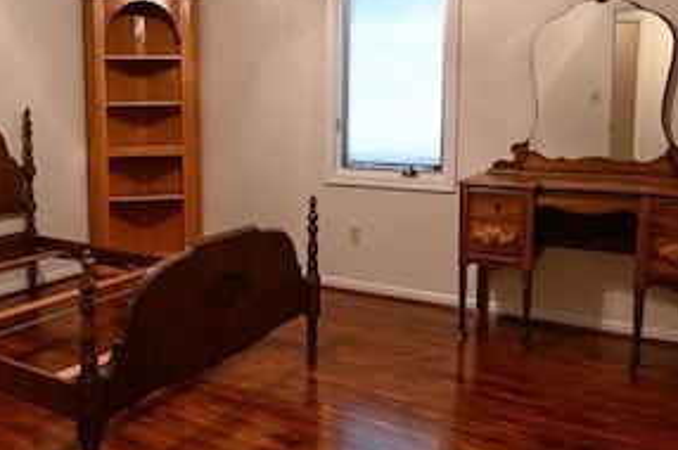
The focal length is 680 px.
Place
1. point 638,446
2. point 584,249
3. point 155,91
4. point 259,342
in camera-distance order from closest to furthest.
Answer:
point 638,446 < point 259,342 < point 584,249 < point 155,91

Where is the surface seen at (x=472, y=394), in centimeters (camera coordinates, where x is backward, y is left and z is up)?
(-306, -57, -73)

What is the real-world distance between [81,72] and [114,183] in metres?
0.83

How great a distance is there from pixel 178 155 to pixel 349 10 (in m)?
1.57

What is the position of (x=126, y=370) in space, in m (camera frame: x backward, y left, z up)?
(-2.22, 0.71, -0.48)

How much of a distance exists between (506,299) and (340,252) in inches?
44.7

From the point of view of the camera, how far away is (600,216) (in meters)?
3.80

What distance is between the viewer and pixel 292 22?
14.8ft

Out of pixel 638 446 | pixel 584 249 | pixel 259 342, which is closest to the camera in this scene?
pixel 638 446

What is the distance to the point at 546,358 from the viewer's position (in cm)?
349

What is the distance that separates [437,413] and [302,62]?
2.59 m

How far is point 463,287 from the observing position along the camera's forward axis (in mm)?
3739

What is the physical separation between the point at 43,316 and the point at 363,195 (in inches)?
83.6

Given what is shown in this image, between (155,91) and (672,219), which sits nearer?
(672,219)

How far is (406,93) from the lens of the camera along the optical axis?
14.1ft

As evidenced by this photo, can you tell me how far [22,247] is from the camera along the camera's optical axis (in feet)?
13.6

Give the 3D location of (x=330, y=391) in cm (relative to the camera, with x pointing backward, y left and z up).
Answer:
(-303, 5, -73)

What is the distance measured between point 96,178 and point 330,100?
68.1 inches

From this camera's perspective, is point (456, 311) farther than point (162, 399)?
Yes

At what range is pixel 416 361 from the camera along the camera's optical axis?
11.2 feet

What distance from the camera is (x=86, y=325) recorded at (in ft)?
6.81

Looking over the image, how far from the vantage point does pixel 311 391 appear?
3026 mm

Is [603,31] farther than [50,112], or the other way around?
[50,112]
